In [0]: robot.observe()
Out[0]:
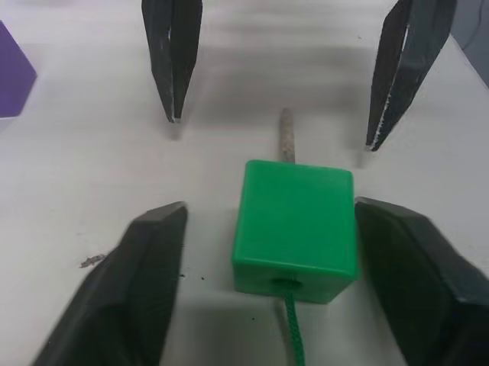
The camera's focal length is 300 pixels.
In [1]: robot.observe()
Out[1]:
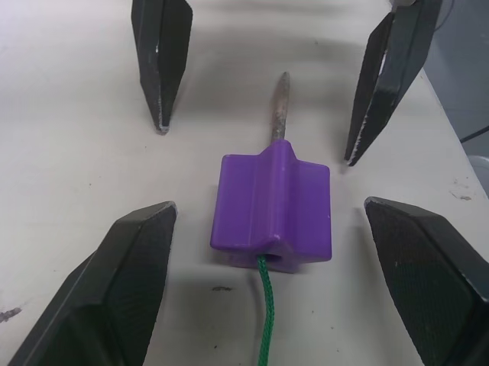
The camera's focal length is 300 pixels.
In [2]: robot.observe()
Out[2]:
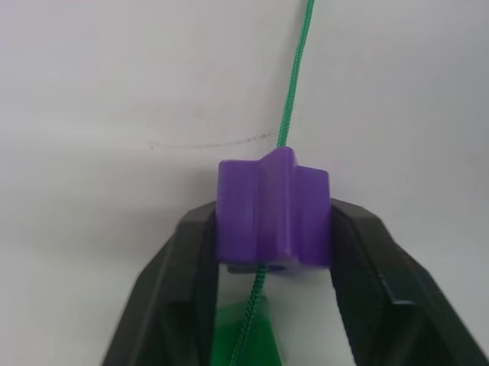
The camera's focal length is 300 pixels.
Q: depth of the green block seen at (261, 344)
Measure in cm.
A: 8.6
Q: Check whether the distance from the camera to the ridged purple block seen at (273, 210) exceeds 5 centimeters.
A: Yep
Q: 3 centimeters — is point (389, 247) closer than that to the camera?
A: Nope
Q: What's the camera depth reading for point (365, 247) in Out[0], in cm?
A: 8.5
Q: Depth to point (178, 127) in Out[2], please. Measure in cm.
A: 11.8
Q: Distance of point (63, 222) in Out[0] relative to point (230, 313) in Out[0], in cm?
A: 6.5
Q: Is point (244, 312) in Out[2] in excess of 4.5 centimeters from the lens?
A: Yep
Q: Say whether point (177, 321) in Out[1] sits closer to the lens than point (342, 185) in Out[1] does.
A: Yep
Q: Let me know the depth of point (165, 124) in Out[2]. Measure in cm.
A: 11.8
